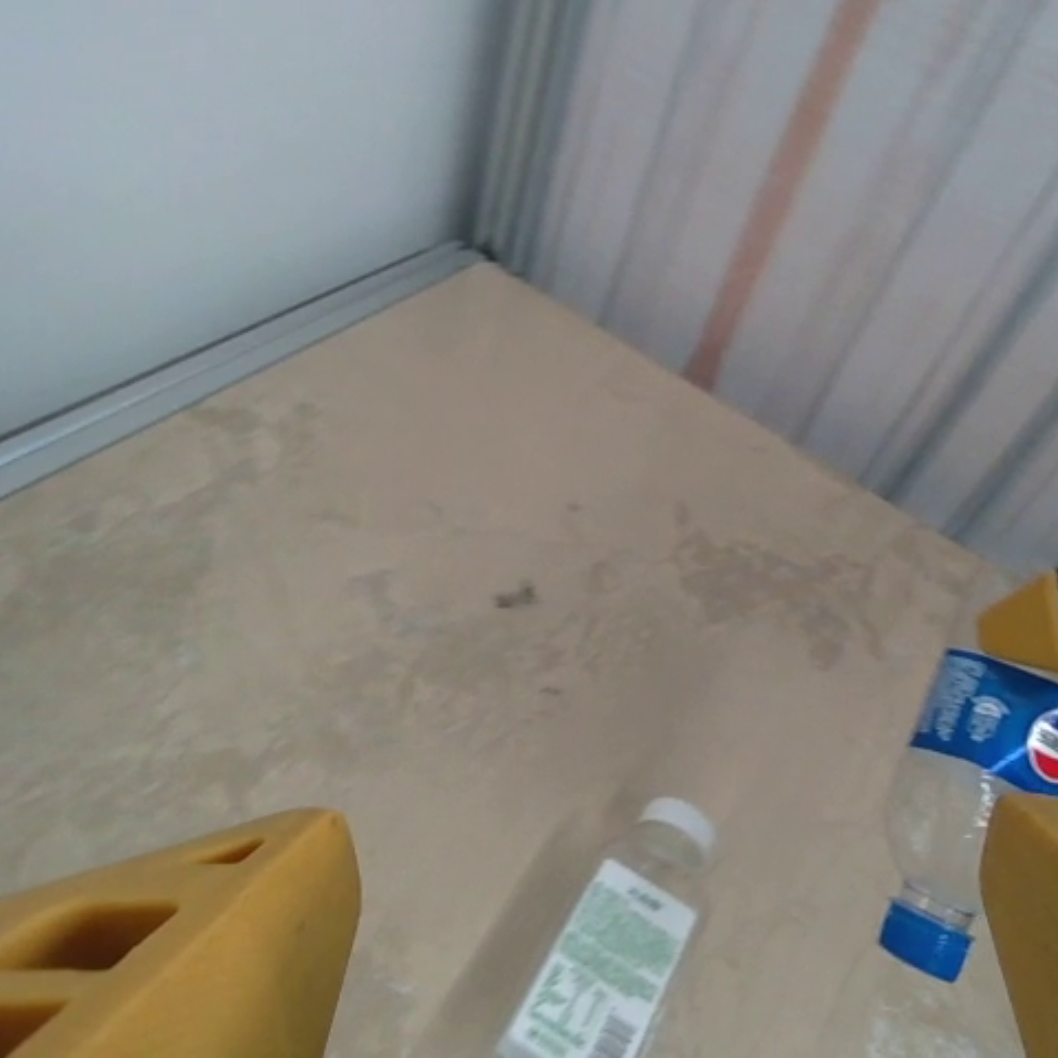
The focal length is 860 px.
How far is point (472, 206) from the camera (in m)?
0.890
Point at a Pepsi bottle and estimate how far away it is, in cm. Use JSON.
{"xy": [992, 776], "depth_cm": 30.9}
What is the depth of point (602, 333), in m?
0.816
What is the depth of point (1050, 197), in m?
0.649
